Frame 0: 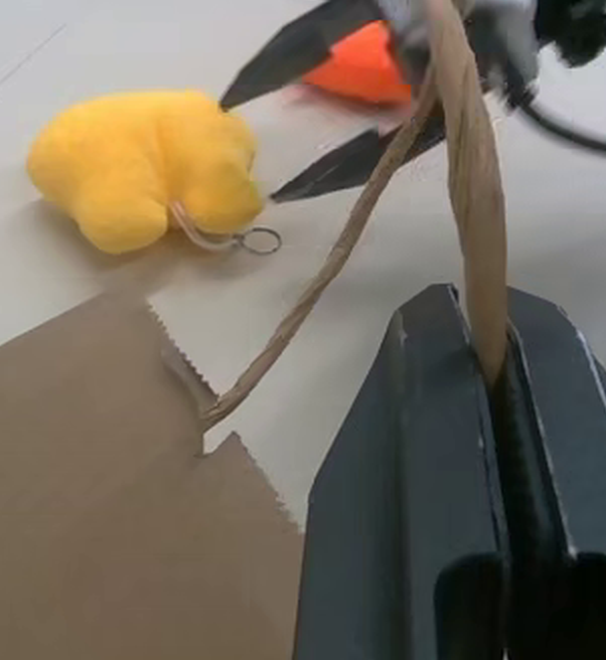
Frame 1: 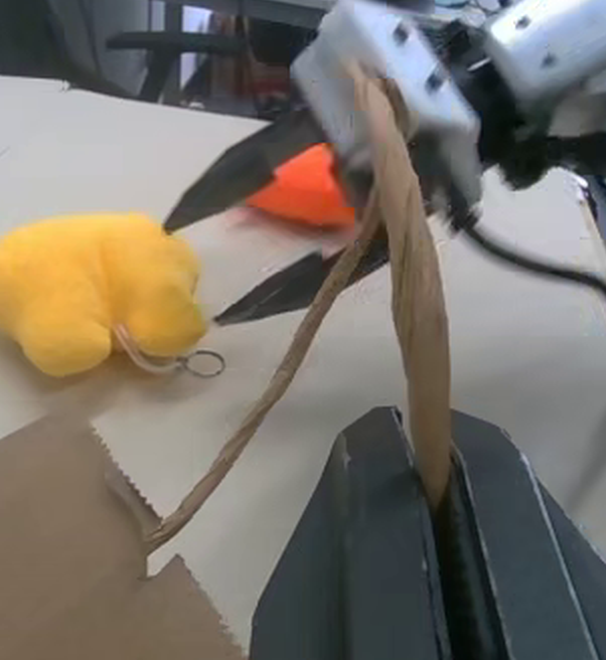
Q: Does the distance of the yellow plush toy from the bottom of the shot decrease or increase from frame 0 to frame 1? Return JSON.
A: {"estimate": "decrease"}
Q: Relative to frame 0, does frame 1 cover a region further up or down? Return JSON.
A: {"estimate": "up"}
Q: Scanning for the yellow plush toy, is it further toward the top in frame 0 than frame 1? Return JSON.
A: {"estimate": "yes"}
